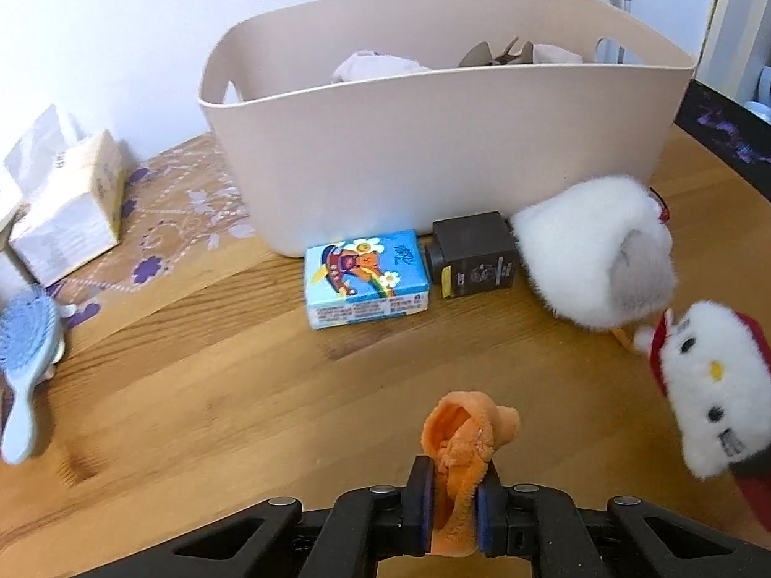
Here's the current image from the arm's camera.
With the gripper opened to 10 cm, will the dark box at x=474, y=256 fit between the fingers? yes
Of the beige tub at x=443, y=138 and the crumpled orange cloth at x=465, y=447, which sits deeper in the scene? the beige tub
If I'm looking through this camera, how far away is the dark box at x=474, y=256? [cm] 23.5 cm
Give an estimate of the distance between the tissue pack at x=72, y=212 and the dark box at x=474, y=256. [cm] 29.6 cm
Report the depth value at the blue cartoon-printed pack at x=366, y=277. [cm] 23.6 cm
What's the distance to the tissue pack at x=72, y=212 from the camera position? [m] 0.241 m
